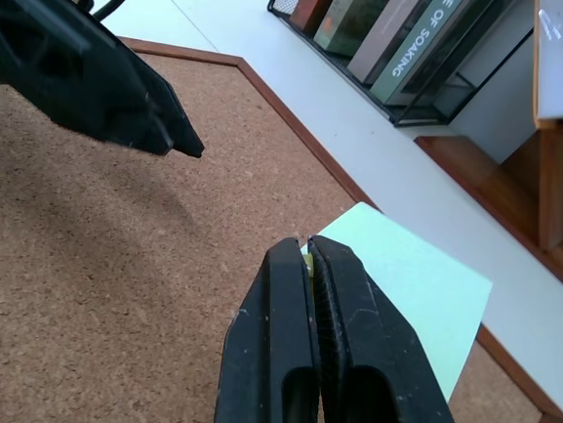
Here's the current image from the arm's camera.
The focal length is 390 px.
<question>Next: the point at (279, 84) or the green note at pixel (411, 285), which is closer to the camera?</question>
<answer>green note at pixel (411, 285)</answer>
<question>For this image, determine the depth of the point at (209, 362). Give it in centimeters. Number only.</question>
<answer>15.1</answer>
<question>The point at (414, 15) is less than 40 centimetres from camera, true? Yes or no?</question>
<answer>No</answer>
